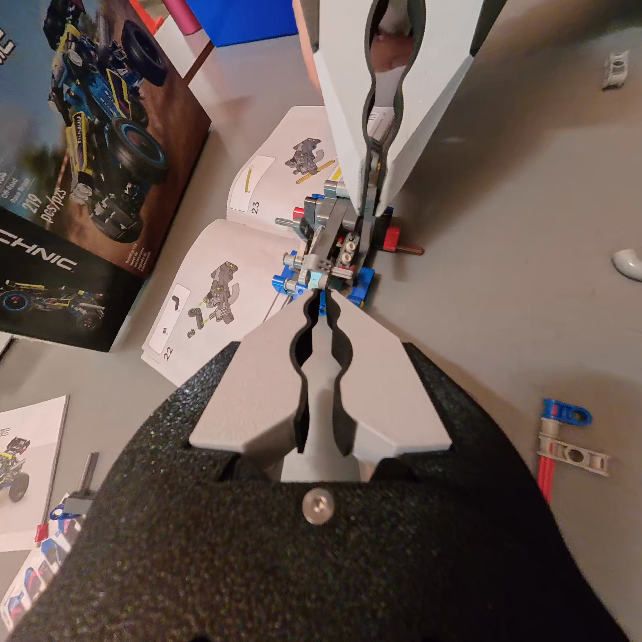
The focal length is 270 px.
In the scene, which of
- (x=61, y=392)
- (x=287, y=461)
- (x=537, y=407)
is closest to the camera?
(x=537, y=407)

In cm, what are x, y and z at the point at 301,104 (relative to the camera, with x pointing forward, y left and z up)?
(25.7, 1.9, 20.6)

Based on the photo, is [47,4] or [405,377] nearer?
[405,377]

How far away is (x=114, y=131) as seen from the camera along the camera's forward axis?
0.205m

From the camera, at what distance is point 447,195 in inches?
6.95

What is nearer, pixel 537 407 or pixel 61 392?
pixel 537 407

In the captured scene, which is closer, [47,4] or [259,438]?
[259,438]

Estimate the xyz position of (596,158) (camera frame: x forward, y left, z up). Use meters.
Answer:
(0.153, -0.157, 0.092)

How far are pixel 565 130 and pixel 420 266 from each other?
4.76 inches

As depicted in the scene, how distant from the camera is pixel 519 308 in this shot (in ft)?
0.466

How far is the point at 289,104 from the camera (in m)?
0.262

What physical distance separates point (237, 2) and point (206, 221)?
256 millimetres

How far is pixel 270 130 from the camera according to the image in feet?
0.850

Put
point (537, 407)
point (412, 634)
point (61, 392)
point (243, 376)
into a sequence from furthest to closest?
point (61, 392) > point (537, 407) > point (243, 376) > point (412, 634)

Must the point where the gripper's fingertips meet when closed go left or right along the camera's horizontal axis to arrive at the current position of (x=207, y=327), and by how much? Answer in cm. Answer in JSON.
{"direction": "left", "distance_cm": 8.2}

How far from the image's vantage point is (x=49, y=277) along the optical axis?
181 mm

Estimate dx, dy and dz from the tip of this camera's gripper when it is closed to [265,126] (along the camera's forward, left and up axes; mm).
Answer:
(111, 54, 175)

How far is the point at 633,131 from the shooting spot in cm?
15.2

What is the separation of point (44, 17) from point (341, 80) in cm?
20.6

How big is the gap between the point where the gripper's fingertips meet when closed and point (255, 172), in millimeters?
141

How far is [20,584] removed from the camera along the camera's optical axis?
7.20 inches

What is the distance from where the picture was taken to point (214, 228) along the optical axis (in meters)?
0.222

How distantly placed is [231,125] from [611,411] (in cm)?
36.9

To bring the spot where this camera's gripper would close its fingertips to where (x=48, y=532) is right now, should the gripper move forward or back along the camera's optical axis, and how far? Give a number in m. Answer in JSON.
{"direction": "forward", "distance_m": 0.037}

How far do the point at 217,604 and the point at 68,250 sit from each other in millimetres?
237

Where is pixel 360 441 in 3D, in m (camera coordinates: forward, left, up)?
(0.069, -0.010, -0.031)

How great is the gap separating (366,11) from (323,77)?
2.5 cm
